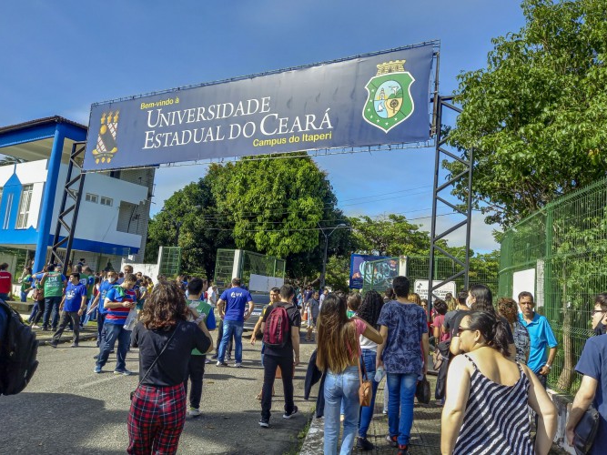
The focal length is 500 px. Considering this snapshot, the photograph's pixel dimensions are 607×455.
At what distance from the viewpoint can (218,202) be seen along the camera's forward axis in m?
34.4

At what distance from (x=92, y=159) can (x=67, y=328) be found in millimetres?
5496

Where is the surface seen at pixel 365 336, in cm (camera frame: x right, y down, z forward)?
(62, 109, 497)

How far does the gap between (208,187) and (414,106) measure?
27.8m

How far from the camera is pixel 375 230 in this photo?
44.8 meters

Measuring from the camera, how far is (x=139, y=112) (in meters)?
15.3

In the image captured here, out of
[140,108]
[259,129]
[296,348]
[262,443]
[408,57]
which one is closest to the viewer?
[262,443]

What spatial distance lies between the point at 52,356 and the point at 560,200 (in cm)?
953

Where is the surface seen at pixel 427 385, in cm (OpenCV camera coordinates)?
(144, 184, 577)

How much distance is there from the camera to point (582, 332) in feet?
18.2

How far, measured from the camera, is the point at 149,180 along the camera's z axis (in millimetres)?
30021

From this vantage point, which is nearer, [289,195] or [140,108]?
[140,108]

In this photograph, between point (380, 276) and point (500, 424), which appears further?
point (380, 276)

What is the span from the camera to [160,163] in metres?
14.5

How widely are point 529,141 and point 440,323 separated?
3.67m

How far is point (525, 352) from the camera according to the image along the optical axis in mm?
5273

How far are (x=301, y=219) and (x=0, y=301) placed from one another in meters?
29.1

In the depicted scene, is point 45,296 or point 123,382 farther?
point 45,296

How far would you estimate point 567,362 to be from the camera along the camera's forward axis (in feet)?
20.0

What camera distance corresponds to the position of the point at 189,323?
3.83m

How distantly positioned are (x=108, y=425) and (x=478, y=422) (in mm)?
4626

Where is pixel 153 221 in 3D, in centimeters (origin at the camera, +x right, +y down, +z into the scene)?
(-1251, -49, 4165)

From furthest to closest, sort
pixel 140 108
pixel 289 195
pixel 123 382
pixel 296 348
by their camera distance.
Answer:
pixel 289 195 > pixel 140 108 > pixel 123 382 > pixel 296 348
